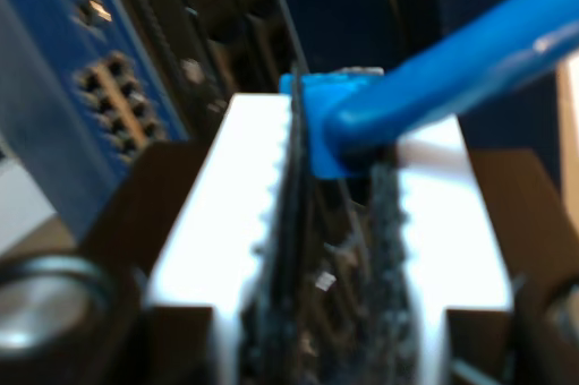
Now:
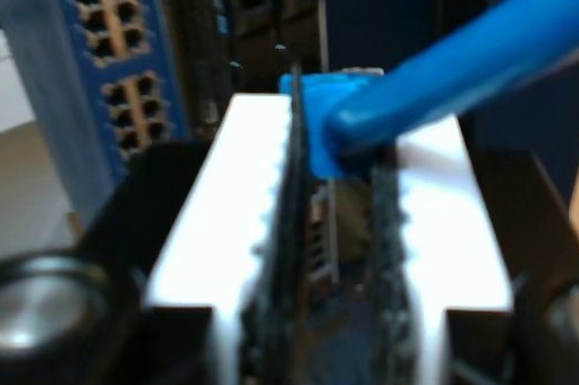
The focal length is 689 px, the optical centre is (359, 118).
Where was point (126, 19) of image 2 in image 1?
hidden
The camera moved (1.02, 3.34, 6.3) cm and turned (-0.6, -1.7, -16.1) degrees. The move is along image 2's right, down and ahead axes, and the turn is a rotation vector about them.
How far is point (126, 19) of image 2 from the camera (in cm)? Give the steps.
Same point in image 1: hidden, so can't triangulate
Estimated depth ≈ 32.8 cm
